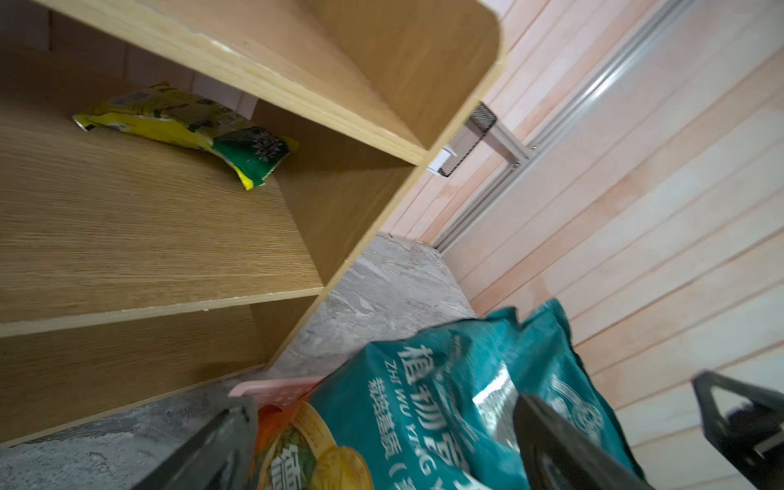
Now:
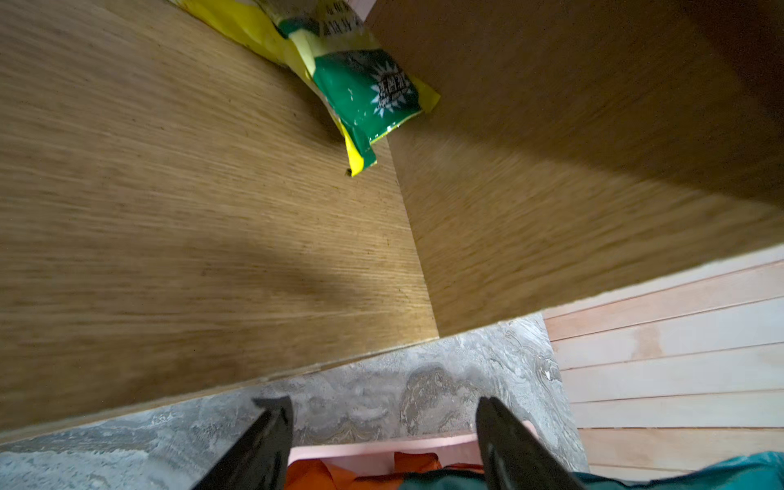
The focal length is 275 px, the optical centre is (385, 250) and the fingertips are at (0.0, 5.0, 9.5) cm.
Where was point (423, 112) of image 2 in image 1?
[292, 152]
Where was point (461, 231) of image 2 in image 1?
[320, 220]
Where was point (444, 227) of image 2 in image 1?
[314, 222]
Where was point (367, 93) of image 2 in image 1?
[251, 150]
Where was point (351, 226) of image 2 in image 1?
[253, 232]
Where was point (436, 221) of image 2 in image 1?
[310, 220]
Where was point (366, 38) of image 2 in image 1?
[244, 122]
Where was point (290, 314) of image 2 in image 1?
[217, 275]
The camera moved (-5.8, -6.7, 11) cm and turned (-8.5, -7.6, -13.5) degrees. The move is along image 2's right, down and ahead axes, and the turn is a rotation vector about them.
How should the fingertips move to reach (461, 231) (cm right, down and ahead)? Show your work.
Match in image 1: (320, 220)
Lens distortion: small
Corrected for the turn = (320, 220) rotated by (8.5, 7.6, 13.5) degrees = (370, 169)
Disparity in x = 370 - 461 = -91 px
Pixels from centre = 370 - 385 = -15 px
Depth = (focal length * move right - pixels from centre * move ahead) / disparity = (275 * (-5.8) - (-15) * 11) / (-91) = (-1595 - (-165)) / (-91) = -1430 / (-91) = 15.7 cm
Right of the camera = (x - centre x) * depth / focal length = (461 - 385) * 15.7 / 275 = 4.3 cm
Down from the camera = (y - centre y) * depth / focal length = (231 - 250) * 15.7 / 275 = -1.1 cm
Offset = (right, down, depth) - fingertips = (4.3, -1.1, 15.7) - (0.0, 5.0, 9.5) = (4.3, -6.1, 6.2) cm
Is that point where the fingertips would close? no
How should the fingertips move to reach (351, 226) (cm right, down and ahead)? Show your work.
Match in image 1: (253, 232)
Lens distortion: small
Corrected for the turn = (253, 232) rotated by (8.5, 7.6, 13.5) degrees = (304, 167)
Disparity in y = 167 - 226 = -59 px
Pixels from centre = 167 - 250 = -83 px
Depth = (focal length * move down - pixels from centre * move ahead) / disparity = (275 * (-6.7) - (-83) * 11) / (-59) = (-1842.5 - (-913)) / (-59) = -929.5 / (-59) = 15.8 cm
Right of the camera = (x - centre x) * depth / focal length = (351 - 385) * 15.8 / 275 = -2.0 cm
Down from the camera = (y - centre y) * depth / focal length = (226 - 250) * 15.8 / 275 = -1.4 cm
Offset = (right, down, depth) - fingertips = (-2.0, -1.4, 15.8) - (0.0, 5.0, 9.5) = (-2.0, -6.4, 6.3) cm
Is that point where the fingertips would close? no
